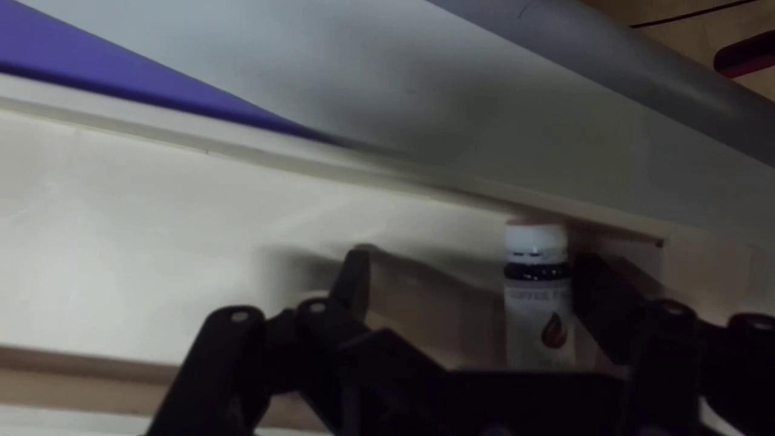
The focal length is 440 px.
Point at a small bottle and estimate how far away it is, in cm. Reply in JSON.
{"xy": [536, 271], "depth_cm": 15.9}
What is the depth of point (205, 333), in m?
0.104
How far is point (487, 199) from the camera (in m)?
0.163
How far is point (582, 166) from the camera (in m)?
0.181
